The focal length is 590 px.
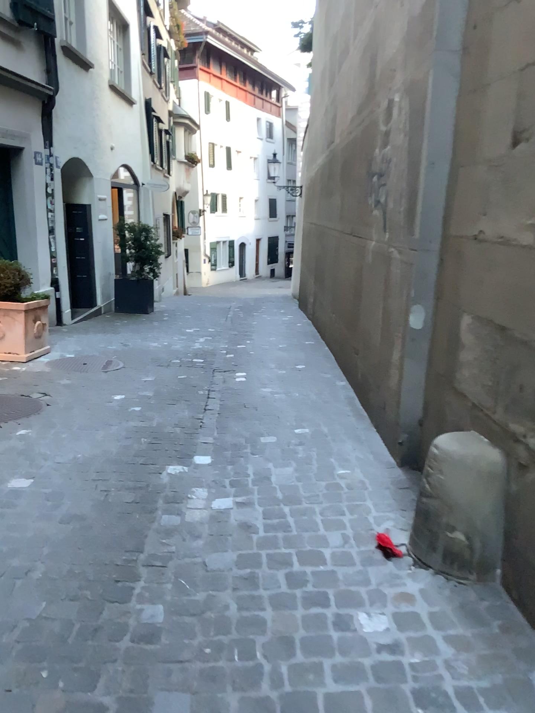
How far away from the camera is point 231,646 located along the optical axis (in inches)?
70.8

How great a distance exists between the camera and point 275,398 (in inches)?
180

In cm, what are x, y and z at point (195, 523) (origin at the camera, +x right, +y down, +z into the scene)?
(-31, 76, 256)

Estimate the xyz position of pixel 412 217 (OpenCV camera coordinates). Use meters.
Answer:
(0.73, -0.66, 2.98)

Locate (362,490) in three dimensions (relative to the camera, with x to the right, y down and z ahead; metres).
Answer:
(0.46, 0.68, 2.86)

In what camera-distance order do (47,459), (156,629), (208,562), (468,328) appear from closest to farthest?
(156,629), (208,562), (468,328), (47,459)

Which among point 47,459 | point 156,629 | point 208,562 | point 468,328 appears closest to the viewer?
point 156,629

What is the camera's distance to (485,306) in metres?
2.31

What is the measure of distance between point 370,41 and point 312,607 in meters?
3.97

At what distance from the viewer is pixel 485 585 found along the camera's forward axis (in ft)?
6.86

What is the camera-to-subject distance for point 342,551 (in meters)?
2.32

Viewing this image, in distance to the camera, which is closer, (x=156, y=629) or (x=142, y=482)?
(x=156, y=629)

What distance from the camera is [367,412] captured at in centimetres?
404

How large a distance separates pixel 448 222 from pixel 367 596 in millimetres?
1677

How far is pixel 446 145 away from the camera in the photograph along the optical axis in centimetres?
275

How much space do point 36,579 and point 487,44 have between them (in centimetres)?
263

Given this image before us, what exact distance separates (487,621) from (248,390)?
3095mm

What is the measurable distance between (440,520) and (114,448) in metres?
1.96

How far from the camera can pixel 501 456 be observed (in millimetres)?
2160

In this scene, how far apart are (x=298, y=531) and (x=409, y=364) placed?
105 cm

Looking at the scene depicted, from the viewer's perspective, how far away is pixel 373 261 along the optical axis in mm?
4117

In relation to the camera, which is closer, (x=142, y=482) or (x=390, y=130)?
(x=142, y=482)

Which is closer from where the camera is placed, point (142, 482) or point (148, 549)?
point (148, 549)
